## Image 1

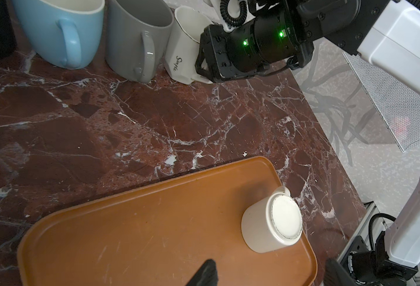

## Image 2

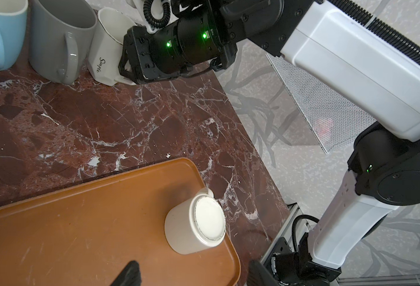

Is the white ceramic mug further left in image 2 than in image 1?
yes
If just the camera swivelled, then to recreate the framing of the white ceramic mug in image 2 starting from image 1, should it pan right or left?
right
